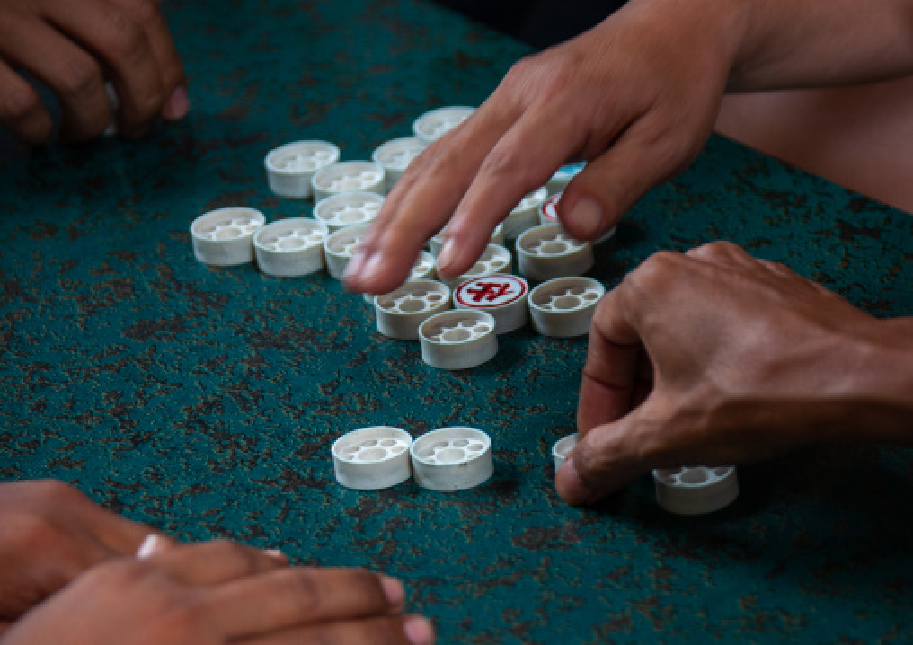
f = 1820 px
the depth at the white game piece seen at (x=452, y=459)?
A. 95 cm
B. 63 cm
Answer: B. 63 cm
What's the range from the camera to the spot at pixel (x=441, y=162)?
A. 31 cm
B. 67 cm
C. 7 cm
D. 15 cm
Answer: B. 67 cm
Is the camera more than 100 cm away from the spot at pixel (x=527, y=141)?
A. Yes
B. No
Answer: B. No
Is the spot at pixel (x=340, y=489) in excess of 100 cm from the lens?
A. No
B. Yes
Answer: A. No
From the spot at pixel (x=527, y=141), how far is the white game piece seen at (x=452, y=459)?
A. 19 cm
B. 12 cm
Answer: B. 12 cm
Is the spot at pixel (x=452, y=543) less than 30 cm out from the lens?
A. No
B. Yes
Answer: A. No
